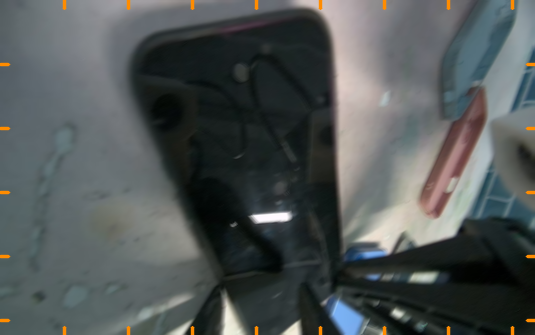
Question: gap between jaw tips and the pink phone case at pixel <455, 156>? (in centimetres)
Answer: Approximately 30.7 cm.

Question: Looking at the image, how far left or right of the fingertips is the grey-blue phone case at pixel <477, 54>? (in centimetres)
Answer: 23.7 cm to the right.

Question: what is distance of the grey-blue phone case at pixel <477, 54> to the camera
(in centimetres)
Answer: Approximately 20.3 cm.

